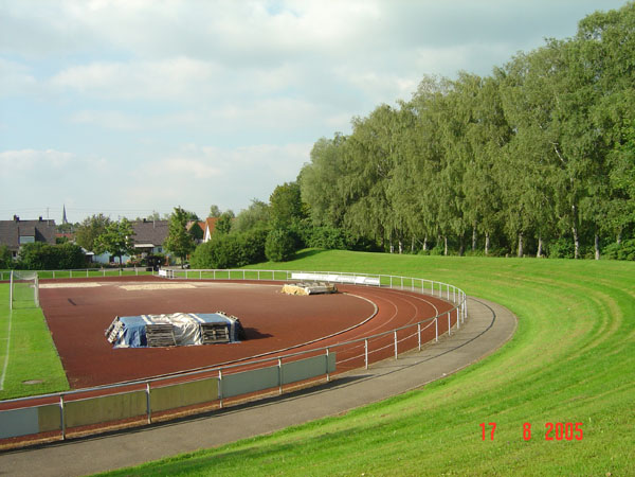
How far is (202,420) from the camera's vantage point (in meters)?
12.2

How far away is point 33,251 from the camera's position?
71.7m

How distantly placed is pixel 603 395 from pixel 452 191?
44838 mm

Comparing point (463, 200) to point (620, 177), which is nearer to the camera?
point (620, 177)

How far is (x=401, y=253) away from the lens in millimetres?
64562

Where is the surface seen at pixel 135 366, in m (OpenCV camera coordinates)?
(-6.42, 4.51, 18.28)

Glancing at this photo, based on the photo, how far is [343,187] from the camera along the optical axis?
68000 mm

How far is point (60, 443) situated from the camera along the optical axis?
1095cm

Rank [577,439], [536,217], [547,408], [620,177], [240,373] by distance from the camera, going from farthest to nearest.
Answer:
[536,217], [620,177], [240,373], [547,408], [577,439]

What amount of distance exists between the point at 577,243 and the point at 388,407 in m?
37.8

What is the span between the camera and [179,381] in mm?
16109

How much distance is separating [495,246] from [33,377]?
161 feet

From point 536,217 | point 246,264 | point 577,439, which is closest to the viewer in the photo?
point 577,439

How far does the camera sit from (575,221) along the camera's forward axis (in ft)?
141

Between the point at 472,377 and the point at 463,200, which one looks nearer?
the point at 472,377

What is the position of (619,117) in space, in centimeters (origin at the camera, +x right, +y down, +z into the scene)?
(2142, -859, 3662)

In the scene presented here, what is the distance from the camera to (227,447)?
10180 mm

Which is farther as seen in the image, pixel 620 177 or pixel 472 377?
pixel 620 177

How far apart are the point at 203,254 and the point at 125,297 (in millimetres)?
27916

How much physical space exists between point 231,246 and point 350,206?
660 inches

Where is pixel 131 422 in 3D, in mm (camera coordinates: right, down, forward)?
(-4429, 4379, 12320)

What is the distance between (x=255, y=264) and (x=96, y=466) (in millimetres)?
59982

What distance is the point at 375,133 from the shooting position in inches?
2643
